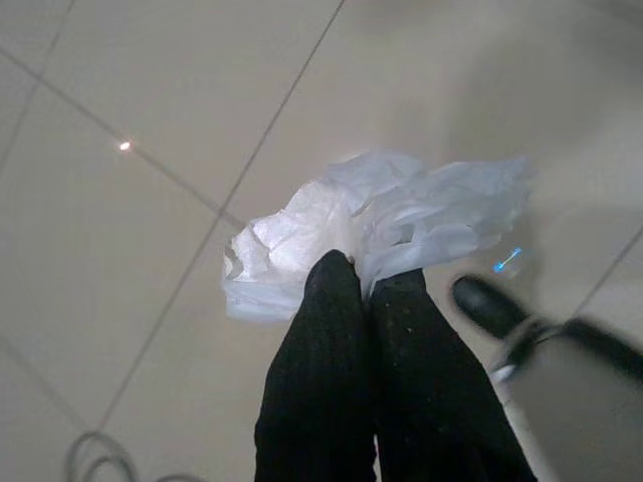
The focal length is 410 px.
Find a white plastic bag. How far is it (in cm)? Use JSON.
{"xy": [396, 216], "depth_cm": 9.3}
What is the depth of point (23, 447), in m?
0.909
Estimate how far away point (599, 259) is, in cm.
57.8
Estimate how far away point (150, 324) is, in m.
0.804
